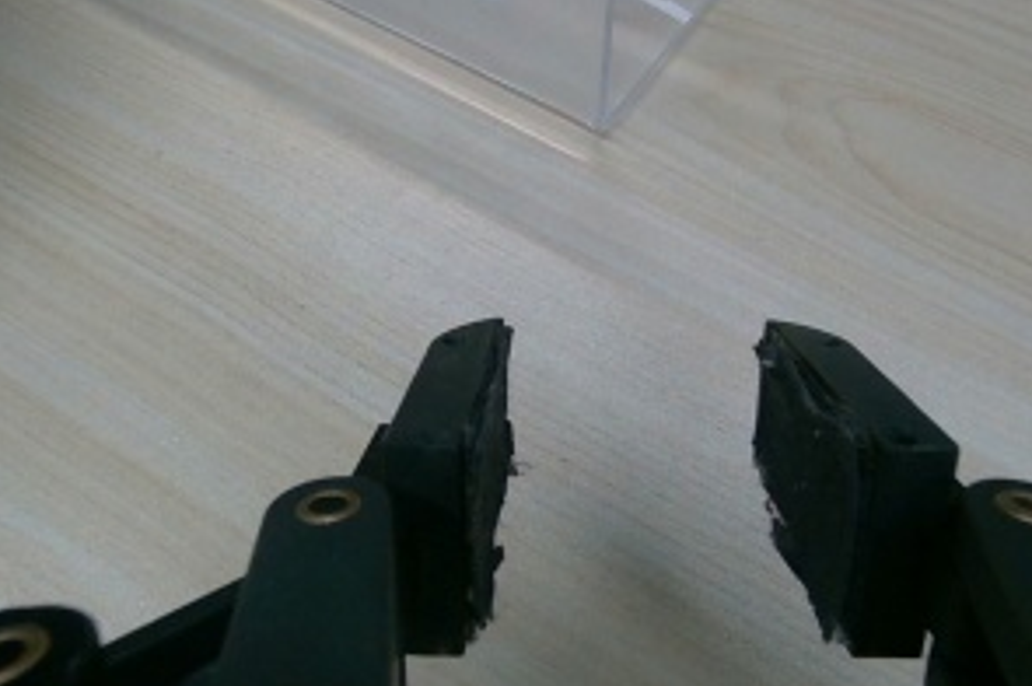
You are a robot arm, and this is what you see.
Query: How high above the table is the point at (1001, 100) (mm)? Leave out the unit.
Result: 0
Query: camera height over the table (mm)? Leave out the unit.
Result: 138
